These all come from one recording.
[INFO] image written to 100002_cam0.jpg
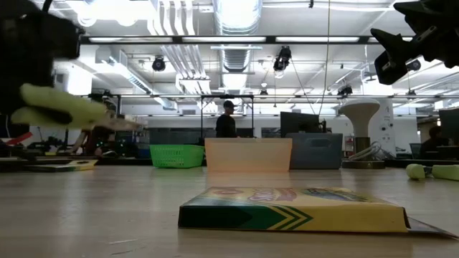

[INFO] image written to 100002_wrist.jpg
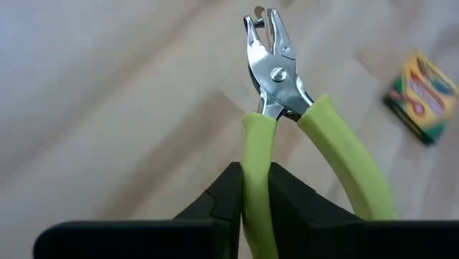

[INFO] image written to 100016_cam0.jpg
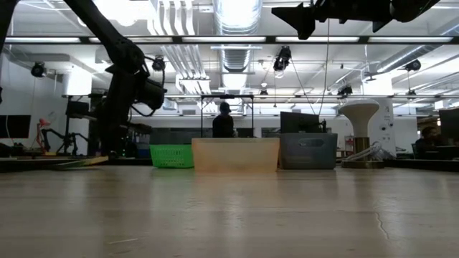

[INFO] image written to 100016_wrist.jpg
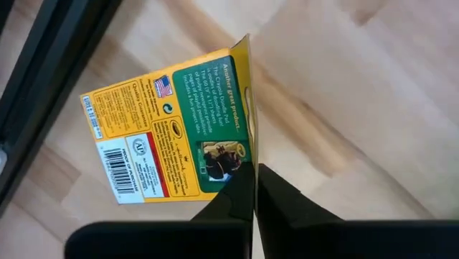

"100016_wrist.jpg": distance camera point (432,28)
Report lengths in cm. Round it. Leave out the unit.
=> 12
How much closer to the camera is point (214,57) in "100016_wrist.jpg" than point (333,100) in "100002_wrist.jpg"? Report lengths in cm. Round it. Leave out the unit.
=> 13
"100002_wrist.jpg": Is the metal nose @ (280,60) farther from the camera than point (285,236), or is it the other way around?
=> metal nose @ (280,60)
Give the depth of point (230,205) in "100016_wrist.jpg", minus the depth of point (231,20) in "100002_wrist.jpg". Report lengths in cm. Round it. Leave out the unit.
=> -15
